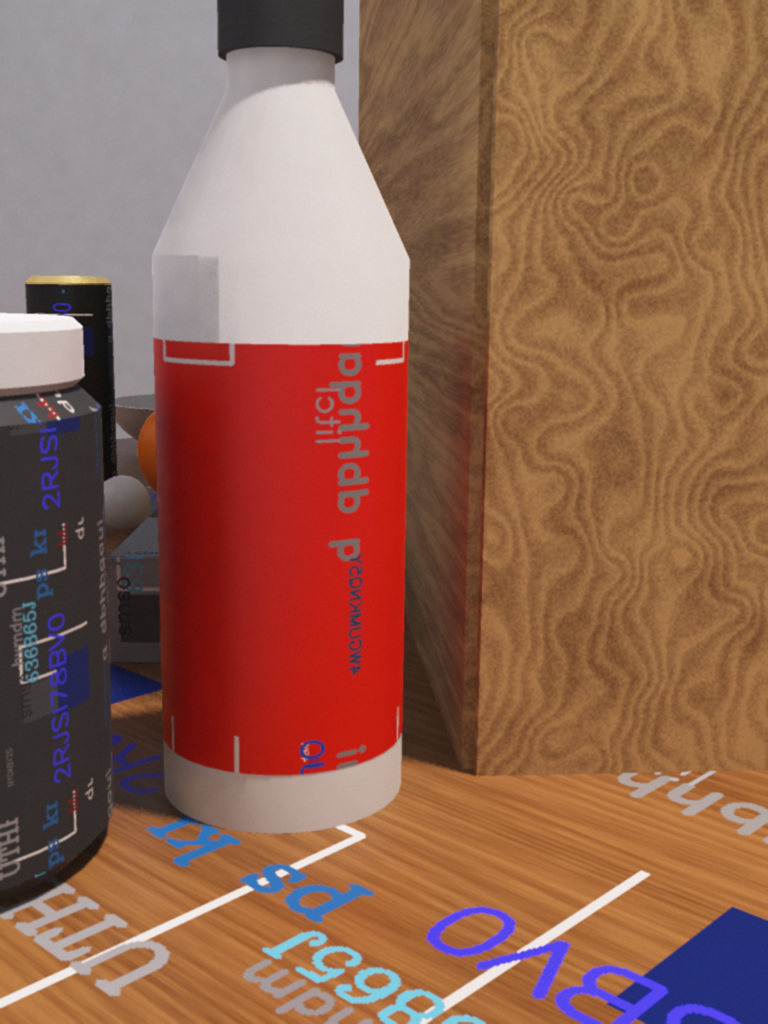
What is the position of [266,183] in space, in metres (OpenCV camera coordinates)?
(-0.026, -0.074, 0.266)

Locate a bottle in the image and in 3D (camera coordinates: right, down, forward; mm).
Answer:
[281,447], at (-23, -15, 270)

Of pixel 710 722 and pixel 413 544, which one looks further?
pixel 413 544

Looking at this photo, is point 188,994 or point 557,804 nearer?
point 188,994

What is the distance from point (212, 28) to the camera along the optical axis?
13.086 feet

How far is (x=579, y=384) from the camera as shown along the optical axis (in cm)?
30.4

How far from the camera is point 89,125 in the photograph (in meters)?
4.109

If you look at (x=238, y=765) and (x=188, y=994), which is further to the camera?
(x=238, y=765)

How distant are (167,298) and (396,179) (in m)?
0.261

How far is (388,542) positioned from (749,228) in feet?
0.399

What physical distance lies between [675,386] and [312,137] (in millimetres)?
112

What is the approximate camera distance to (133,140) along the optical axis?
4.097m

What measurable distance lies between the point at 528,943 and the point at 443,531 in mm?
147

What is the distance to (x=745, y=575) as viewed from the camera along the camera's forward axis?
31.8 centimetres

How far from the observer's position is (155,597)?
408 millimetres

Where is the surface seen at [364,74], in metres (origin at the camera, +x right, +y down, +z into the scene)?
(-0.012, -0.264, 0.715)

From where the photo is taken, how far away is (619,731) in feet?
1.061

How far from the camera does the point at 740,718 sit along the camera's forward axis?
32.6cm
